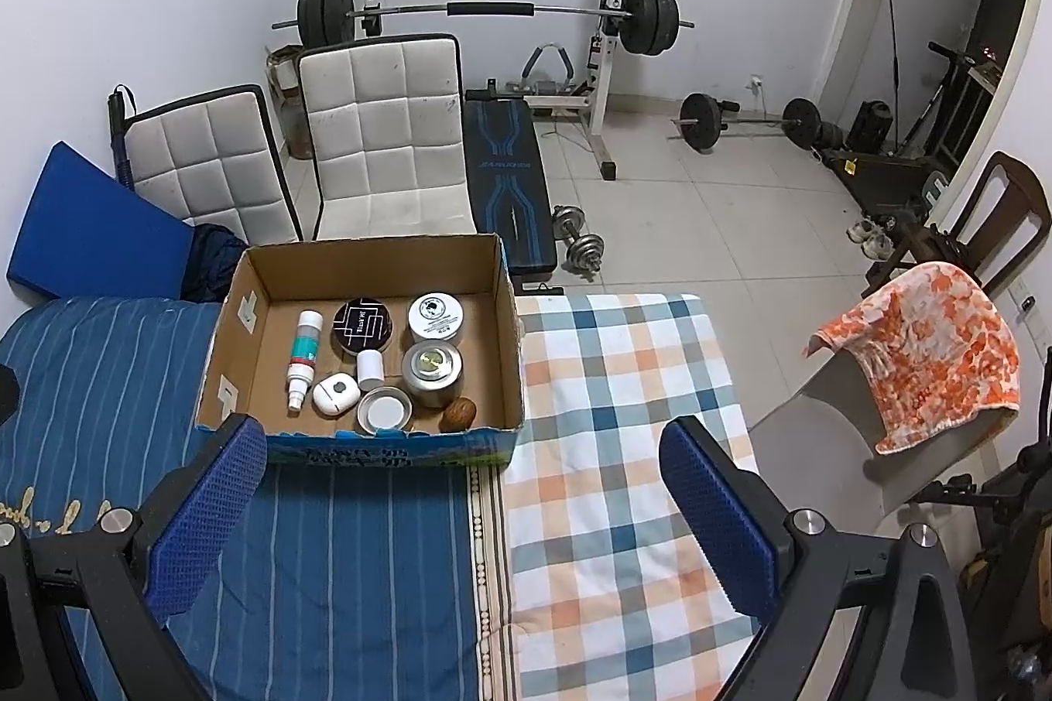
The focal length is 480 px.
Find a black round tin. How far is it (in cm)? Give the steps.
Position in the image: (361, 328)
Endpoints: (332, 333), (390, 318)
Size in the image = sqrt((390 - 332)^2 + (333 - 318)^2) = 60 px
True size ≈ 7.8 cm
Distance from the camera = focal length * true size / size in the image = 480 * 7.8 / 60 = 62.4 cm
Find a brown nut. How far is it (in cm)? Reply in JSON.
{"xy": [459, 416], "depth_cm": 51.7}
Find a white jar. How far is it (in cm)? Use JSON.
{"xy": [436, 316], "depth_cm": 58.6}
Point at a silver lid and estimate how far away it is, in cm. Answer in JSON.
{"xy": [383, 409], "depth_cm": 53.0}
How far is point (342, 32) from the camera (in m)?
1.626
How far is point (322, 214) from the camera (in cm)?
124.8
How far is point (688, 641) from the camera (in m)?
0.357
